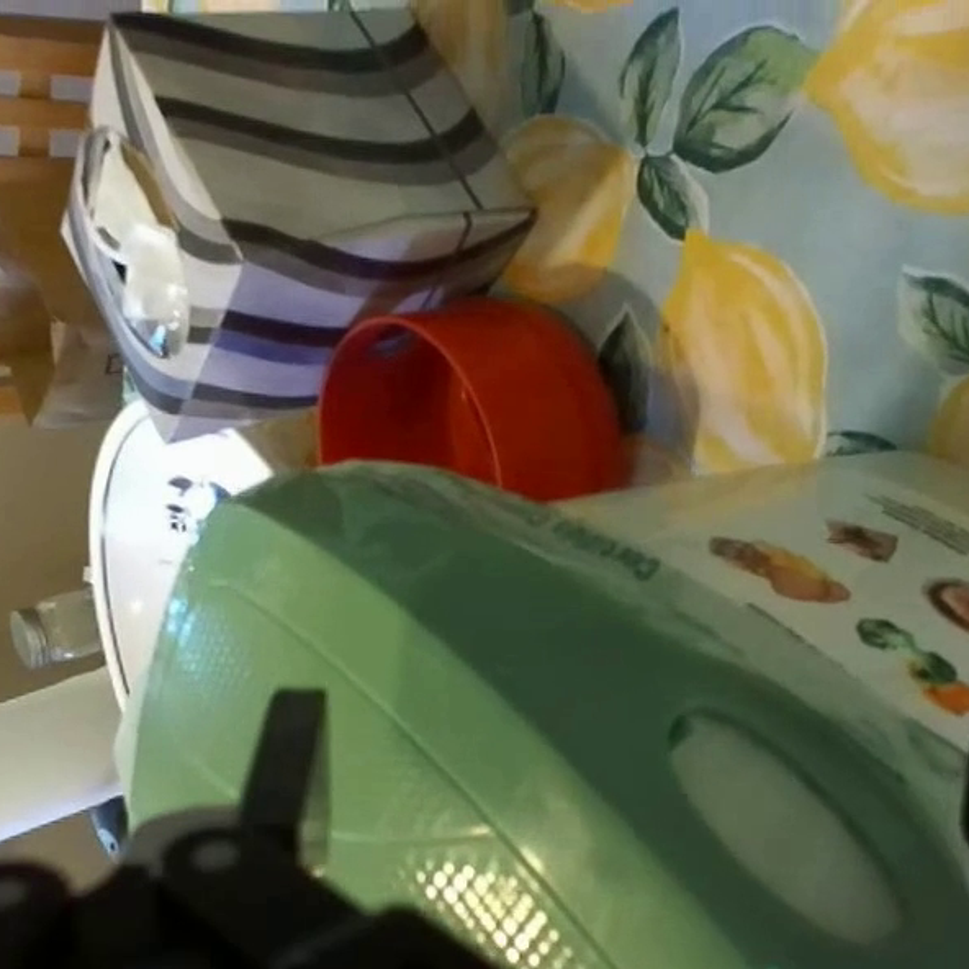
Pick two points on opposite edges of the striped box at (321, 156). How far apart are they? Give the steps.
Real span ≈ 16.2 cm
Edges: (82, 276), (462, 86)
Span in pixels = √((462 - 82)² + (276 - 86)²) = 425 px
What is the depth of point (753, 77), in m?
0.368
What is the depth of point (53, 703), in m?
0.875
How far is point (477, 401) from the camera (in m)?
0.400
